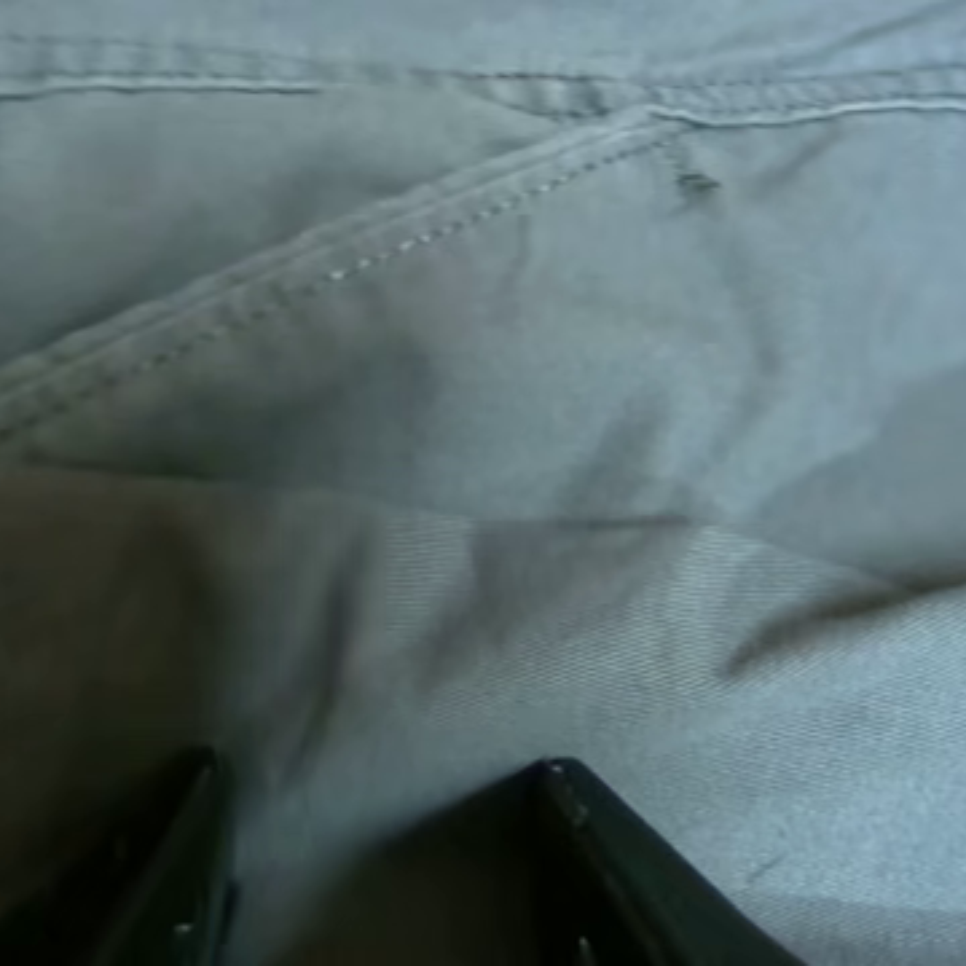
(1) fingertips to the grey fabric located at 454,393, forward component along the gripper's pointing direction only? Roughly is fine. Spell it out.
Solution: three centimetres
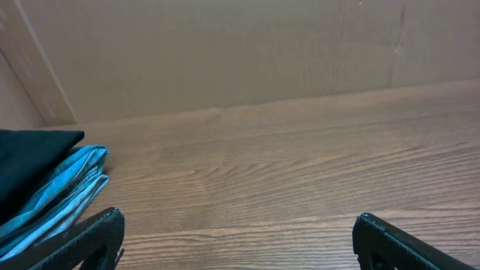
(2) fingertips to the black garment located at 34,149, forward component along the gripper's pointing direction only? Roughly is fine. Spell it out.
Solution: twenty-one centimetres
